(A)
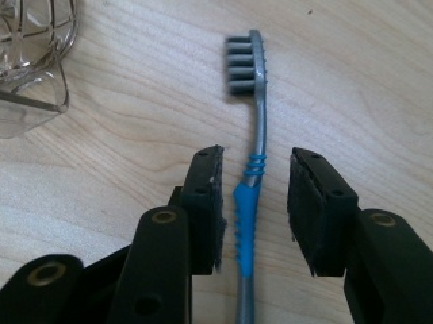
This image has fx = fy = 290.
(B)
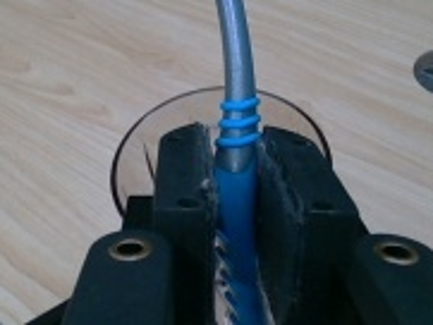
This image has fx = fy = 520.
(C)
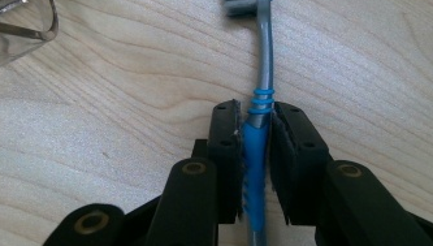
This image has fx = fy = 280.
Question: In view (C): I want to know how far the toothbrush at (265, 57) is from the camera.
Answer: 4.2 inches

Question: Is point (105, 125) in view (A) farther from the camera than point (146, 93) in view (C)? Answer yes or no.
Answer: yes

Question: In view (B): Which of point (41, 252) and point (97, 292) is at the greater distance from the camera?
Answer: point (41, 252)

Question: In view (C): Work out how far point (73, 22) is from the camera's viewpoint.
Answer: 4.3 inches

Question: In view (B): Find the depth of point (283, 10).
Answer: 15.8 inches

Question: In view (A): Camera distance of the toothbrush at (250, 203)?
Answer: 4.8 inches

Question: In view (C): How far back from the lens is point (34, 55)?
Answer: 4.3 inches

